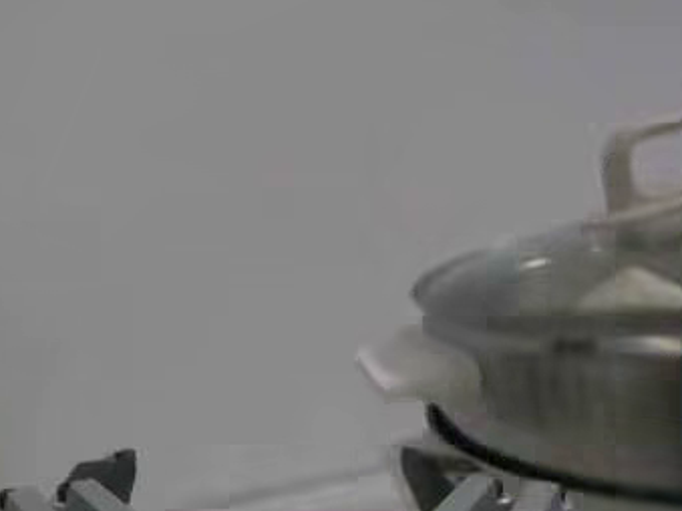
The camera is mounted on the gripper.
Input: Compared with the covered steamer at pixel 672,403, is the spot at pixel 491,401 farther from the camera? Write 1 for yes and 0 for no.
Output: 1
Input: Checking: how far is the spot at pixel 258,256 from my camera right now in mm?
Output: The range from the camera to the spot at pixel 258,256 is 637 mm.
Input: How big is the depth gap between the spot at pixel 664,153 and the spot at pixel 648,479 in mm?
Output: The front-to-back separation from the spot at pixel 648,479 back to the spot at pixel 664,153 is 453 mm.
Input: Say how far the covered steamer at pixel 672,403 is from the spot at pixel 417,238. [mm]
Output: A straight line from the covered steamer at pixel 672,403 to the spot at pixel 417,238 would be 429 mm long.
